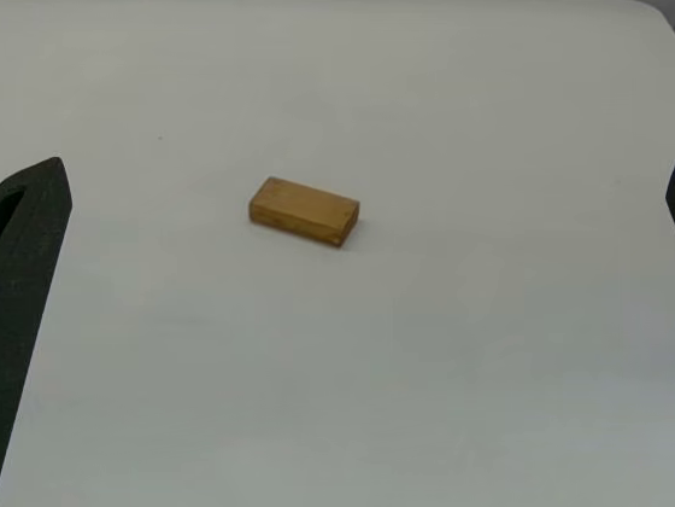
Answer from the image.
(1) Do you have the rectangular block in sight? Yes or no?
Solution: yes
